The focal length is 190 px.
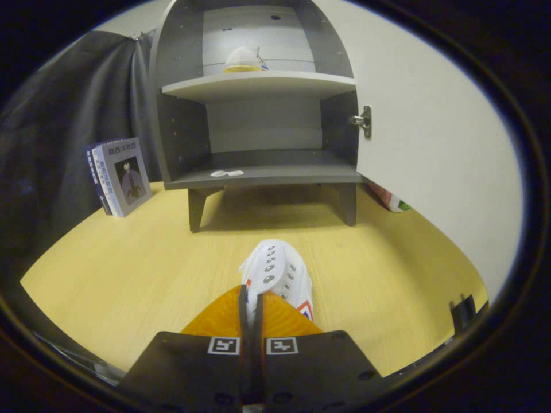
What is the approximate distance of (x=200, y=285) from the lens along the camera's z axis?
231 millimetres

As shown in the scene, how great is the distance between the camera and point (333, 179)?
11.35 inches

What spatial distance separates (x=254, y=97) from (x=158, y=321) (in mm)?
567

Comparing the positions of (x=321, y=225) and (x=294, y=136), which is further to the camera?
(x=294, y=136)

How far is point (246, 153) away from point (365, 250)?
1.278 ft

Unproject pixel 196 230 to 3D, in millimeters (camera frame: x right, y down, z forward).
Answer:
(-160, 57, 355)

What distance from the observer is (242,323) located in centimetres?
8.7

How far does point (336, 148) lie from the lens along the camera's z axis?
0.425 metres

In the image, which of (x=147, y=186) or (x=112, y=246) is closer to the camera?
(x=112, y=246)

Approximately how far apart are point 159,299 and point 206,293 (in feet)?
0.237

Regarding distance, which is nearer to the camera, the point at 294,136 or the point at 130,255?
the point at 130,255

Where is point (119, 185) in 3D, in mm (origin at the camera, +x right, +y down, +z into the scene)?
(-439, -76, 398)

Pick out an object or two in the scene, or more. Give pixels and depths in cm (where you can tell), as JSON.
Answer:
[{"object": "bench", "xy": [139, 269], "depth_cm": 24.4}, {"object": "white shoe", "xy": [278, 274]}, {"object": "shoe cabinet", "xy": [257, 86], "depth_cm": 28.5}]

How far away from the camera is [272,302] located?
11.8 cm

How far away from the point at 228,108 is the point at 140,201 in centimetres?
43.3

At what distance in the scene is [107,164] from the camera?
1.109ft

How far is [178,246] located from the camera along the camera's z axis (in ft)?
1.027

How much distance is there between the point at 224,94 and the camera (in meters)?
0.340
